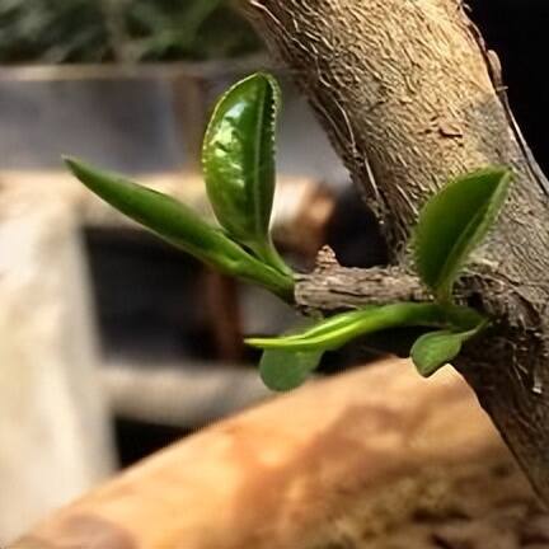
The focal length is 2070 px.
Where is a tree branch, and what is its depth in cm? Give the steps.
Position in the image: (356, 289)
Edge pixels: (295, 291), (422, 286)
Size in the image = sqrt((422 - 295)**2 + (291 - 286)**2) = 127 px
Real size ~ 1.4 cm
Distance = focal length * real size / size in the image = 2070 * 1.4 / 127 = 22.8 cm
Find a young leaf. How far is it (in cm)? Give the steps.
Position in the image: (178, 226)
Edge pixels: (66, 160), (290, 292)
Size in the image = sqrt((290 - 66)**2 + (292 - 160)**2) = 260 px
Real size ~ 2.8 cm
Distance = focal length * real size / size in the image = 2070 * 2.8 / 260 = 22.3 cm
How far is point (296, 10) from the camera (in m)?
0.240
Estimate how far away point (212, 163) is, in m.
0.232
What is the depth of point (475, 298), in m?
0.237
